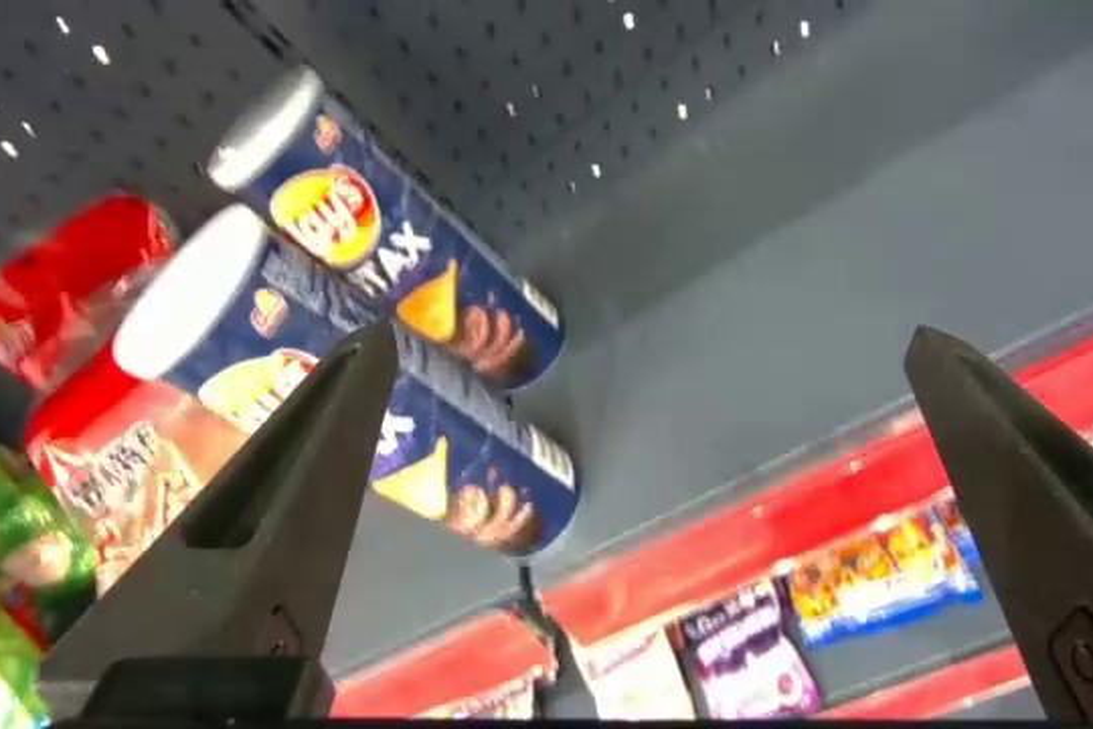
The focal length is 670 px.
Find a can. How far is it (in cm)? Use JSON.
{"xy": [304, 165], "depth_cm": 31.5}
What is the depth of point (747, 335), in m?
0.361
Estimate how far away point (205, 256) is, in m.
0.256
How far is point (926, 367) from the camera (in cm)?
11.9
